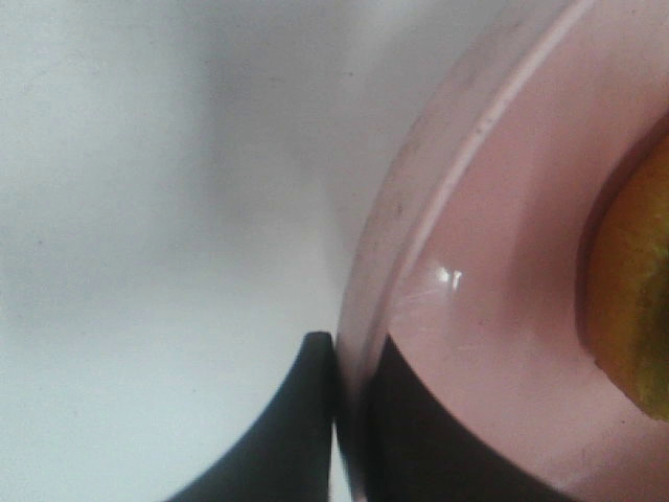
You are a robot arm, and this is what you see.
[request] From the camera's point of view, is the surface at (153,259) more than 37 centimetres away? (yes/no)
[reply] No.
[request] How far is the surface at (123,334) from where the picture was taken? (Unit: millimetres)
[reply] 160
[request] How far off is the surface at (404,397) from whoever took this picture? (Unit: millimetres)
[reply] 88
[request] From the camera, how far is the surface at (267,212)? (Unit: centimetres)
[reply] 16.3
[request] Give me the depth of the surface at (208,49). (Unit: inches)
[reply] 5.7
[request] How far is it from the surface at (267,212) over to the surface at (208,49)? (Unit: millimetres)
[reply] 50
